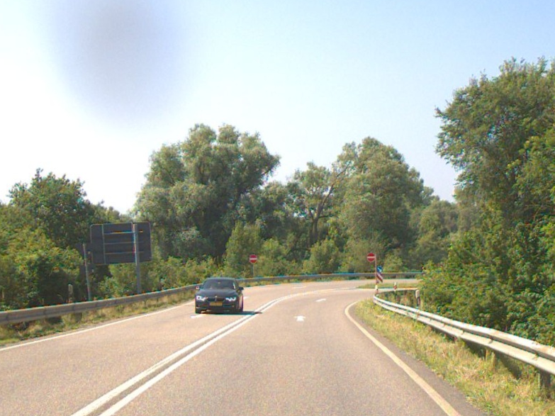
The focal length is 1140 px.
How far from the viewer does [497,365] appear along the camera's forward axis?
726 inches

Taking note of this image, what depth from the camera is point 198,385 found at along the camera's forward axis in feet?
52.0

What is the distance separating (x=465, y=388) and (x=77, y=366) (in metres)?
6.84

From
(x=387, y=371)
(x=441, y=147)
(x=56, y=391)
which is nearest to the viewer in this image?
(x=56, y=391)

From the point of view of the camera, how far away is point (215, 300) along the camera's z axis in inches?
1851

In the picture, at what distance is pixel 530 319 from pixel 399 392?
2591 cm

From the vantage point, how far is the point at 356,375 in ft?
58.3

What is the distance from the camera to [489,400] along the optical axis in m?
13.2

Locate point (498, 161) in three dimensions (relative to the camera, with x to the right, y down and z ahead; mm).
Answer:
(13061, -2582, 67369)

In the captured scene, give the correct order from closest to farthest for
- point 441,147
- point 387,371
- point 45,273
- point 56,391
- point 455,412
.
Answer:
point 455,412, point 56,391, point 387,371, point 45,273, point 441,147

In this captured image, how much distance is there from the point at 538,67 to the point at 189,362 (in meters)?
53.2

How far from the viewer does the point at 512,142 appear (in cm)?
6746

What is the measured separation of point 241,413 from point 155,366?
647 centimetres

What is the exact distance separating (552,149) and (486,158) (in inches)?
281

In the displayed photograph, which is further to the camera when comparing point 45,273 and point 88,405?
point 45,273

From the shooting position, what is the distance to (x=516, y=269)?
42.8 m

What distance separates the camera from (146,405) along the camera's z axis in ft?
43.9

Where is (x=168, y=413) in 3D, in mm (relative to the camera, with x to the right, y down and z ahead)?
(-1215, 2173, 12670)

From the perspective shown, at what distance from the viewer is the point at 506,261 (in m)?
43.1

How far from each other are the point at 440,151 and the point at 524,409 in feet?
190

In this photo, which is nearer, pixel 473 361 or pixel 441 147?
pixel 473 361

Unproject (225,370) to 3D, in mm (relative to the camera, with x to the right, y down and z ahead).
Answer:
(-843, 2503, 18449)
